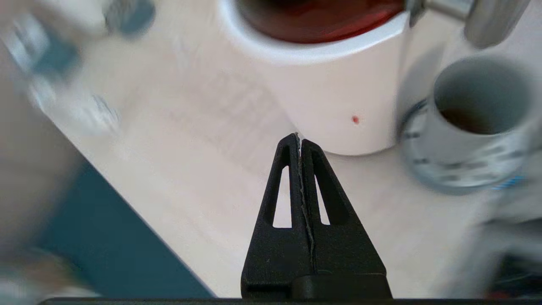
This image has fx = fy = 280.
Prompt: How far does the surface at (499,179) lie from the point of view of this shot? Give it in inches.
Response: Around 11.6 in.

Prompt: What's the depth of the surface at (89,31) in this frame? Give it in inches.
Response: 29.3 in from the camera.

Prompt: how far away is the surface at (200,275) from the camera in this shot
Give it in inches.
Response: Around 16.9 in.

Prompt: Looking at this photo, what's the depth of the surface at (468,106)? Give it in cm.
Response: Around 29.3 cm.

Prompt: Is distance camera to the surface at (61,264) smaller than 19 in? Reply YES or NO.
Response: NO

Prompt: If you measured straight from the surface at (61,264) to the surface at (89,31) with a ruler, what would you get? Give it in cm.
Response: I get 71.0 cm.

